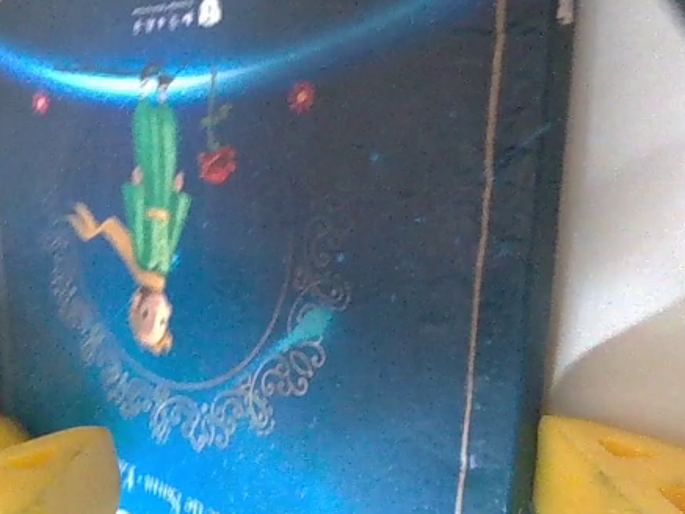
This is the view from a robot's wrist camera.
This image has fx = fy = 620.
Input: Determine whether the spot at pixel x=135, y=41 is located at a distance greater than 20 centimeters from the camera. Format: JSON
Output: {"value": false}
Input: How far into the scene is the spot at pixel x=96, y=104, counting from the camera, in centimetres? Format: JSON
Output: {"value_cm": 13.7}
Input: Distance between the spot at pixel x=96, y=104 and the spot at pixel x=414, y=47 please
Use centimetres. Format: JSON
Output: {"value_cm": 8.0}
Input: Of the spot at pixel x=414, y=47 and the spot at pixel x=199, y=370, which is a longer way from the camera? Format: JSON
Output: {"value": "spot at pixel x=199, y=370"}
Input: Along the viewing direction, how far away is the spot at pixel x=540, y=52, in centimetres? Format: JSON
Output: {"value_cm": 8.5}
